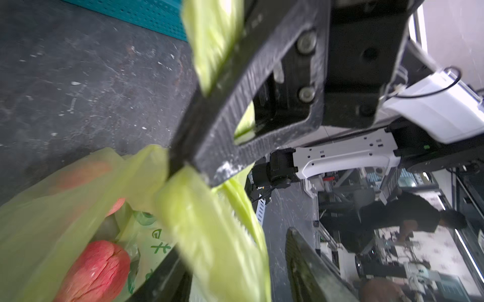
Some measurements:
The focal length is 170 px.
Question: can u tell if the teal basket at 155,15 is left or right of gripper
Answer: Pretty sure it's left.

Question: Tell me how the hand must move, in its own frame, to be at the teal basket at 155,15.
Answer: Move the gripper 0.167 metres to the left, 0.151 metres up and 0.337 metres forward.

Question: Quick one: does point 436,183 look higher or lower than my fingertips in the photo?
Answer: Point 436,183 is higher in the photo.

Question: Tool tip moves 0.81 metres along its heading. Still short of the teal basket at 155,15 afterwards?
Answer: nope

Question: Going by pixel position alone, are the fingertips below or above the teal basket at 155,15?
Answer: The fingertips appear below the teal basket at 155,15 in the photo.

